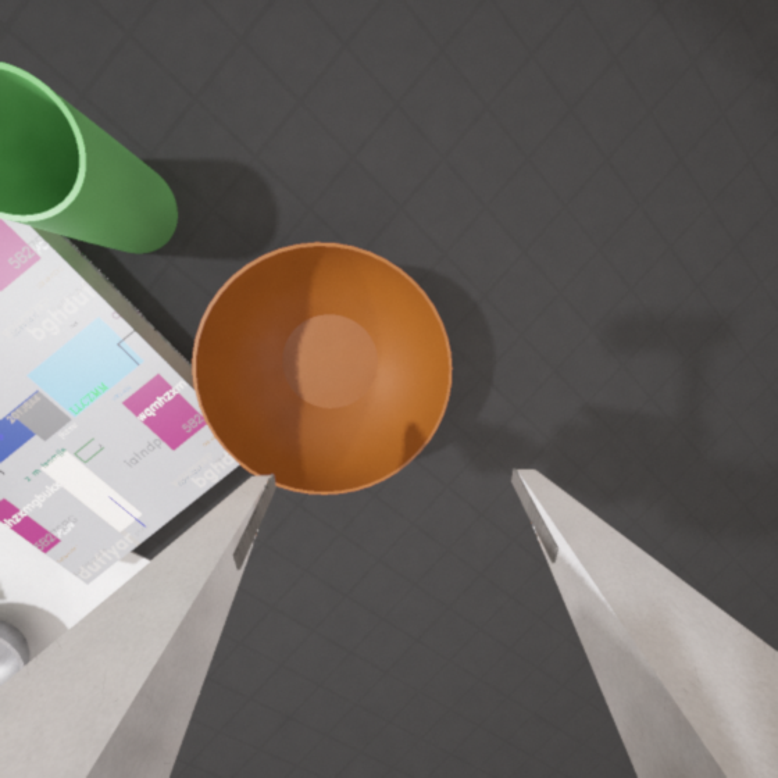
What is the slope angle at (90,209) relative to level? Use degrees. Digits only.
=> 90
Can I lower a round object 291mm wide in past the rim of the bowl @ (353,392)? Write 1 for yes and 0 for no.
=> 0
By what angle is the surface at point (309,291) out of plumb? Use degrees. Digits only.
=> 41
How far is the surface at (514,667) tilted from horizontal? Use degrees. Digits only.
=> 0
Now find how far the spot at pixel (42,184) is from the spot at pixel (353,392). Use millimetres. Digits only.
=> 216
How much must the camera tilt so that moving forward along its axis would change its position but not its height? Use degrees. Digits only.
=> 75
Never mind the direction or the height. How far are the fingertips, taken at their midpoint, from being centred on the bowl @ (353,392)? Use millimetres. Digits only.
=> 37
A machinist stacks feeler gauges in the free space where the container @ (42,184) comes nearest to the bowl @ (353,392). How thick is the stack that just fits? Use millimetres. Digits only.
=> 61
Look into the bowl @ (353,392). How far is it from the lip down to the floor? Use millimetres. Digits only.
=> 64
